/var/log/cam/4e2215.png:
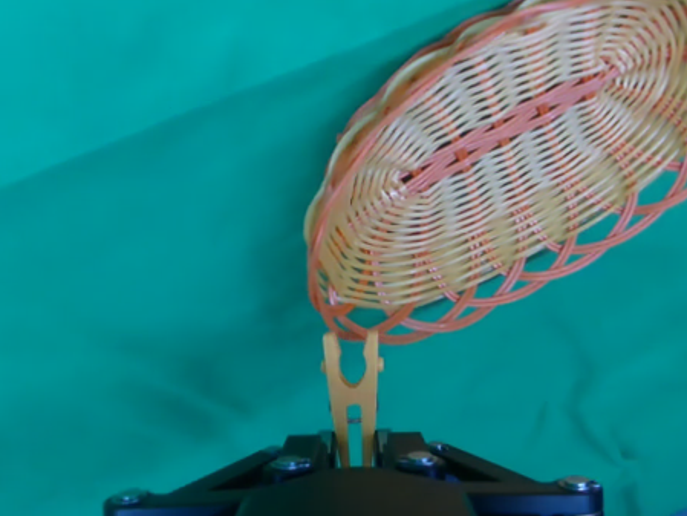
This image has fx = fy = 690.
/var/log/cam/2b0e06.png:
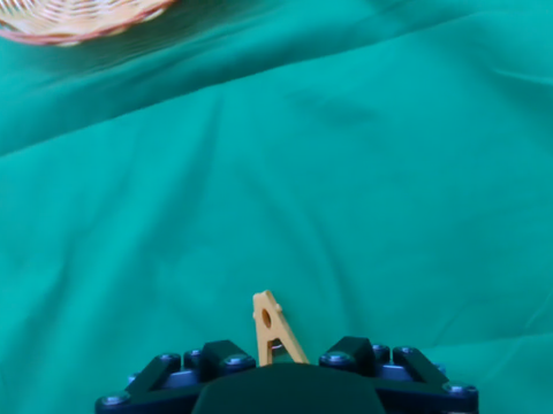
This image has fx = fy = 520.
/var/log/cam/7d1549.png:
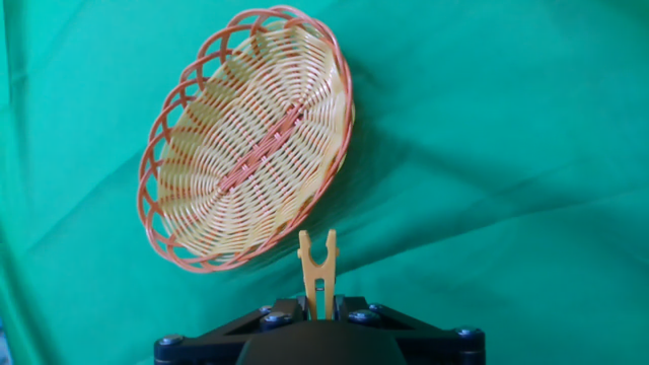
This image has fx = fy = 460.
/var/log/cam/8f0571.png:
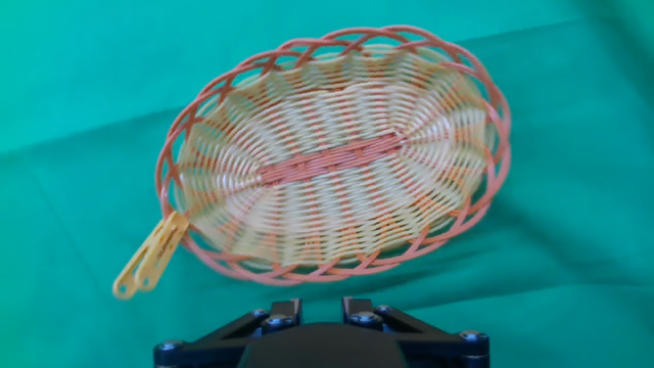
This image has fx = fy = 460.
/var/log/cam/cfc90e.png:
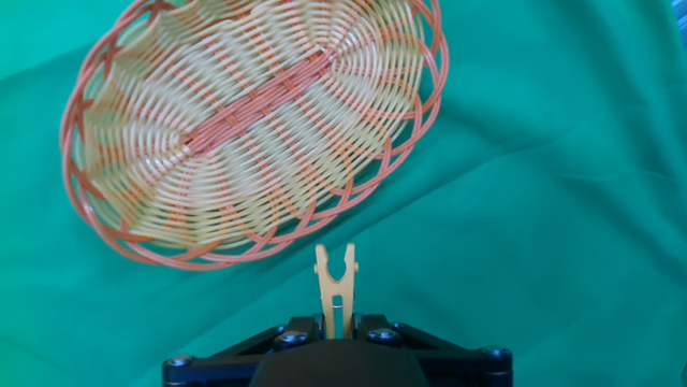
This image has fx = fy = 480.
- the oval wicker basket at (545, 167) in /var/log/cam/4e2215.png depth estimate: 31.4 cm
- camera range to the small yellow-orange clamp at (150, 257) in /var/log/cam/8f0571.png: 26.1 cm
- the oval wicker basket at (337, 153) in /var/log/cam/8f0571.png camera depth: 31.3 cm
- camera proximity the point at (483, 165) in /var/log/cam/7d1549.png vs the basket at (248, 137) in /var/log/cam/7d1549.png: the point at (483, 165) in /var/log/cam/7d1549.png
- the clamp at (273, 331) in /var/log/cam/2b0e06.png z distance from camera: 30.0 cm
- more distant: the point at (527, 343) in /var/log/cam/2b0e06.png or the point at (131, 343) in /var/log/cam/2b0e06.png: the point at (131, 343) in /var/log/cam/2b0e06.png
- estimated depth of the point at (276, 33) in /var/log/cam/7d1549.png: 30.9 cm
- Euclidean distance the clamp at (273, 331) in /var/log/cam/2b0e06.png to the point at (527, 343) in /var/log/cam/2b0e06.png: 13.8 cm
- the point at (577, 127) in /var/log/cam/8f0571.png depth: 30.4 cm
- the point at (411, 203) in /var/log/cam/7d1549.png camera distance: 28.6 cm
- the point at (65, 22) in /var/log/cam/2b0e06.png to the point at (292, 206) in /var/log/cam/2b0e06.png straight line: 18.8 cm
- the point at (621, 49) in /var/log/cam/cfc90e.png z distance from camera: 38.6 cm
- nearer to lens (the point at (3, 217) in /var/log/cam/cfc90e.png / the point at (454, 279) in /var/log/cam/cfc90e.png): the point at (3, 217) in /var/log/cam/cfc90e.png
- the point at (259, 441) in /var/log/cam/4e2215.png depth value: 38.2 cm
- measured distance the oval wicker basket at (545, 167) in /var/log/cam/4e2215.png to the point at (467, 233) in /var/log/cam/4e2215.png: 4.7 cm
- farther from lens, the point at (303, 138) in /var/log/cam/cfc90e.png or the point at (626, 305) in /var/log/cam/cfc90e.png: the point at (626, 305) in /var/log/cam/cfc90e.png
